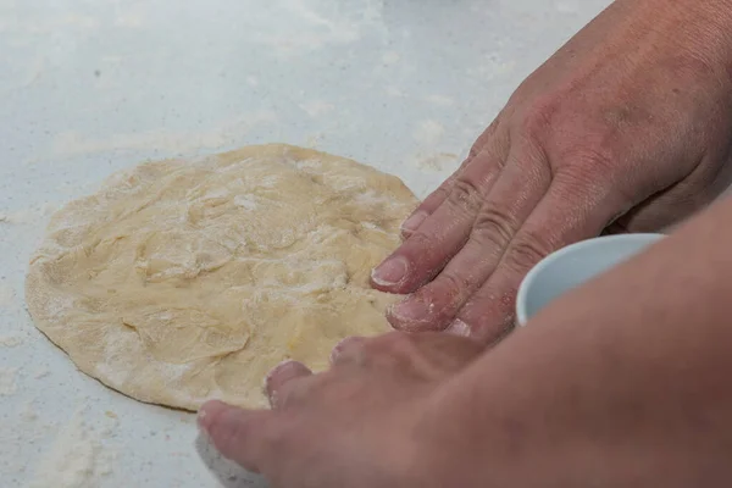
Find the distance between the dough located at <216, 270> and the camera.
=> 54.8 centimetres
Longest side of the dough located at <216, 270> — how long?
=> 18.5 centimetres
